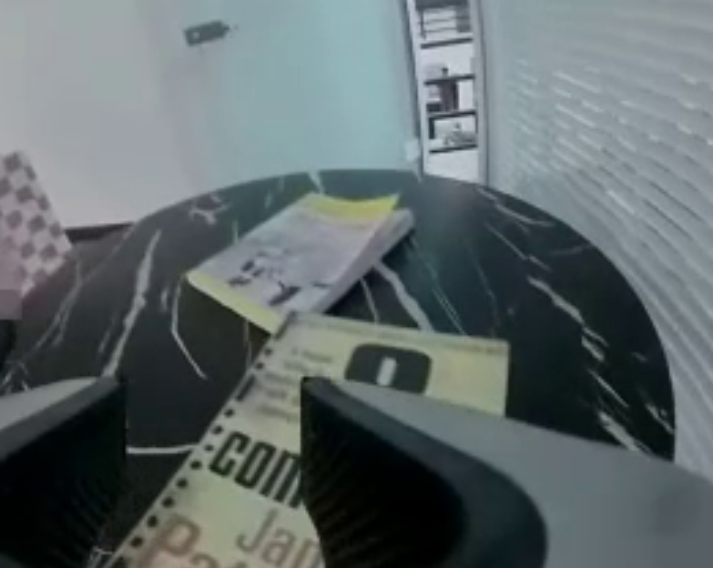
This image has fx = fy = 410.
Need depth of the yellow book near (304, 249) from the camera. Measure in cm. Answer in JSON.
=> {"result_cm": 53.8}
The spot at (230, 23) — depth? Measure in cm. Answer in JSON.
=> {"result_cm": 140.0}
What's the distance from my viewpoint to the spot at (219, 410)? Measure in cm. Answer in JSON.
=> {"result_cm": 36.9}
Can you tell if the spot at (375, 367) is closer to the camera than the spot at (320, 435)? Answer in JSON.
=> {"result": false}
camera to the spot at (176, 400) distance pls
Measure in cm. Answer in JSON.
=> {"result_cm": 37.7}
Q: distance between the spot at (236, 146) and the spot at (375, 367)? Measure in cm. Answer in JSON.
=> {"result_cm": 170.1}
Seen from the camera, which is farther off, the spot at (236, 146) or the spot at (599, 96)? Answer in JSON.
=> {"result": "spot at (236, 146)"}
